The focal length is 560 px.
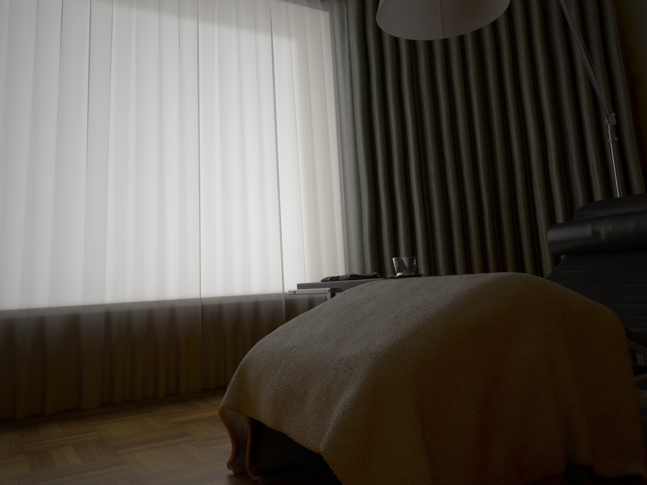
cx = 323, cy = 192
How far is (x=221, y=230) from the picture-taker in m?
2.90

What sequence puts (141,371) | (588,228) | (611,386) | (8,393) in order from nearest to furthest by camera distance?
(611,386) → (588,228) → (8,393) → (141,371)

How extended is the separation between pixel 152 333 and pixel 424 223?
1548mm

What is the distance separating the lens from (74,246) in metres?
2.53

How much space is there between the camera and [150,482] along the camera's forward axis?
1.53m

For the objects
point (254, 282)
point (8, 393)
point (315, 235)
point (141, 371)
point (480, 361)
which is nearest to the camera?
point (480, 361)

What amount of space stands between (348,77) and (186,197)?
1.32 meters

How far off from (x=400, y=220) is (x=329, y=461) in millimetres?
2262

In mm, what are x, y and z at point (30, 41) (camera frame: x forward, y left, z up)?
(2571, 1352, 693)

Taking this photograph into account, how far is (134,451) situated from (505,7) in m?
1.95

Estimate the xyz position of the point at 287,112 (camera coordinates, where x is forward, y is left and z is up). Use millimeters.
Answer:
(3225, 210, 460)

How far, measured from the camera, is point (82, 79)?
266cm

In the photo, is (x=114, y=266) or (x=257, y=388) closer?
(x=257, y=388)

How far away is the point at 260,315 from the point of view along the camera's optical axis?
2931 millimetres

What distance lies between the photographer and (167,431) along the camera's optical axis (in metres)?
2.09

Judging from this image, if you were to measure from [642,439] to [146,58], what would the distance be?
2.58 metres

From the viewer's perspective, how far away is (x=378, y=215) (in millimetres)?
3311

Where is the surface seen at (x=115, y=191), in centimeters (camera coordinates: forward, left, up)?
(265, 98, 0)

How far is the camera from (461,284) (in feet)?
4.27

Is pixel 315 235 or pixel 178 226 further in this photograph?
pixel 315 235

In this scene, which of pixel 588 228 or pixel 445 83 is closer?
pixel 588 228

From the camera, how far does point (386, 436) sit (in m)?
1.02

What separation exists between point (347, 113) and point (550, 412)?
245 cm
